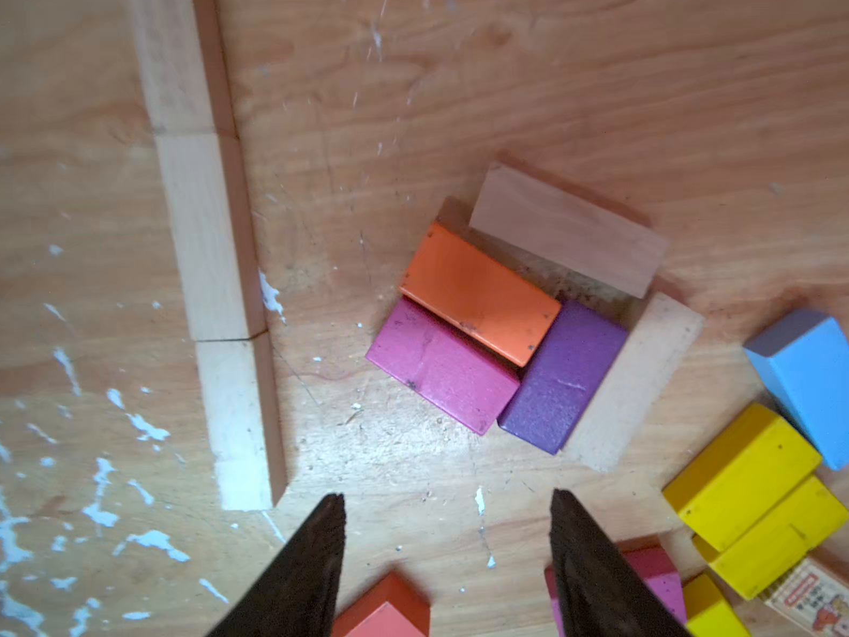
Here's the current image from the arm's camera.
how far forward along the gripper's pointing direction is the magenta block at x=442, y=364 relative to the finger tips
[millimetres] approx. 63mm
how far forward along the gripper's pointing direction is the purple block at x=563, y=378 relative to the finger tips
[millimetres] approx. 61mm
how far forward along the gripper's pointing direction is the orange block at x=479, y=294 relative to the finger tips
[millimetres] approx. 70mm
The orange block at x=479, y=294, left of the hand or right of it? right
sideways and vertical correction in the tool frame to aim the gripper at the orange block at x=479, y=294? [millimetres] right: 11mm, then up: 28mm
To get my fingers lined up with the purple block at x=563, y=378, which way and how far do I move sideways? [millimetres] right: 47mm
